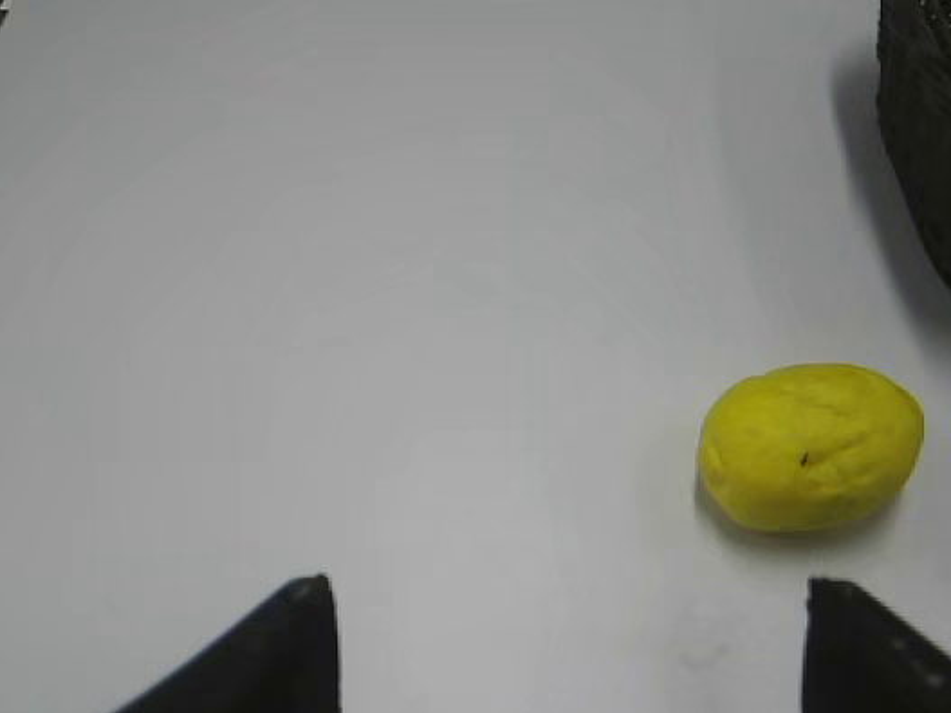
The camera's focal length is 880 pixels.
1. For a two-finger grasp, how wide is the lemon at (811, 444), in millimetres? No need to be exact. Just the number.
81
